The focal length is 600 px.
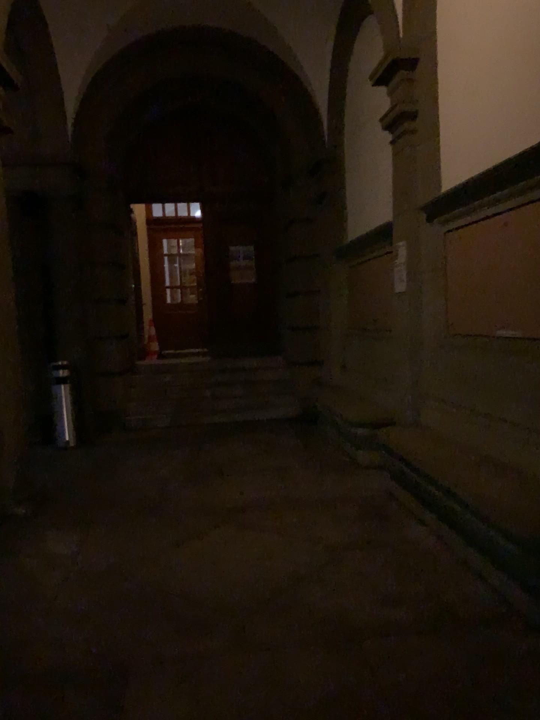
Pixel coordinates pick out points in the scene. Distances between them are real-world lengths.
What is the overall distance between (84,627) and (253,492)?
6.87 ft

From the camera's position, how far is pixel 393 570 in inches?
130

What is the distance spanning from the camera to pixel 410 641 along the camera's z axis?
2617 mm

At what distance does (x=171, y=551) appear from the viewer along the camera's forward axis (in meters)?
3.74

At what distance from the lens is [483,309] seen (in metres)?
4.00

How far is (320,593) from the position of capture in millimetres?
3096

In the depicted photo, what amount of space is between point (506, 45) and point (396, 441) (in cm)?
258

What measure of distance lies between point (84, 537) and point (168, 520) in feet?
1.93

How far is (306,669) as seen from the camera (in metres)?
2.44

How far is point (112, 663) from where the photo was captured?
257 cm

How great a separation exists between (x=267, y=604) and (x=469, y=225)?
2752mm

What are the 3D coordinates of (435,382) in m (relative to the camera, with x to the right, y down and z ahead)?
(1.32, 0.24, 4.74)

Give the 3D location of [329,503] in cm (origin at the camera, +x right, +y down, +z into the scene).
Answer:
(45, 112, 447)

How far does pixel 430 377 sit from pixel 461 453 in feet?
3.49

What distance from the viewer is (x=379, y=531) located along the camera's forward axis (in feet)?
12.7

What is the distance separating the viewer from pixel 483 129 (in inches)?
152

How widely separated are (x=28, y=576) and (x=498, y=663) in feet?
8.33

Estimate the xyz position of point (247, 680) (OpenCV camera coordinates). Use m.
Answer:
(-0.08, 1.31, 2.39)
